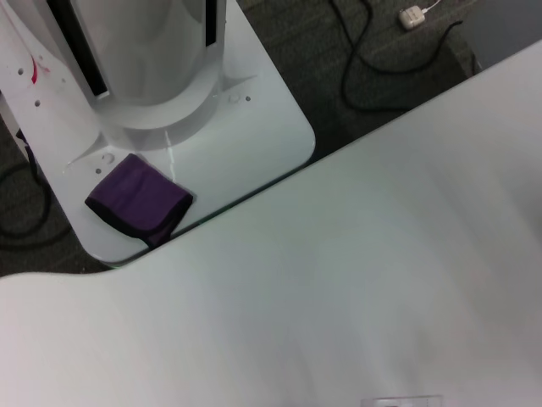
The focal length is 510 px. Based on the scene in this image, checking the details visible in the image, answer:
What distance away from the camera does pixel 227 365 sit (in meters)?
0.26

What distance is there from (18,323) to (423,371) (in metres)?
0.20

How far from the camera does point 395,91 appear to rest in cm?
116.0

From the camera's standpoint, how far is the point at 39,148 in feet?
2.54

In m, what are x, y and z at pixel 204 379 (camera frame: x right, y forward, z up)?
(-0.035, 0.253, -0.085)

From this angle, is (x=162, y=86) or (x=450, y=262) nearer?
(x=450, y=262)

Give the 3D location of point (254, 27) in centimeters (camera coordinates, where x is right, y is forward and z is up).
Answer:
(-5.0, 114.6, 39.4)

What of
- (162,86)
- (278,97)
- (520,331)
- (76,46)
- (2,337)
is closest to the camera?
(2,337)

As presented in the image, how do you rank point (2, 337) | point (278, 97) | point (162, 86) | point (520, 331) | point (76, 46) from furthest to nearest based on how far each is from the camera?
point (278, 97)
point (162, 86)
point (76, 46)
point (520, 331)
point (2, 337)

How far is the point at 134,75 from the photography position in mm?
612

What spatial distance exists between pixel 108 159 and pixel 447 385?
24.76 inches

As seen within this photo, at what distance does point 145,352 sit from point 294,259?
0.286ft

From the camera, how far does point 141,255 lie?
0.75 m

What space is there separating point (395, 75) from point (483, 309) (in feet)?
3.19

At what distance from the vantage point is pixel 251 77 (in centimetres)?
84.0

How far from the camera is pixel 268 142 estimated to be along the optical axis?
82.5 cm

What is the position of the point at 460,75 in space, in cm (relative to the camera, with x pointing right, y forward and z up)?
(42.3, 119.3, 30.0)

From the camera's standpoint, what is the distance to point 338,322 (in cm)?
26.6

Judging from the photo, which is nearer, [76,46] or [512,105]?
[512,105]

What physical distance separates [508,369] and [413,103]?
960 mm

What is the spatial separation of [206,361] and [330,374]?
0.06 metres

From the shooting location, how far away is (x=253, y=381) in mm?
255
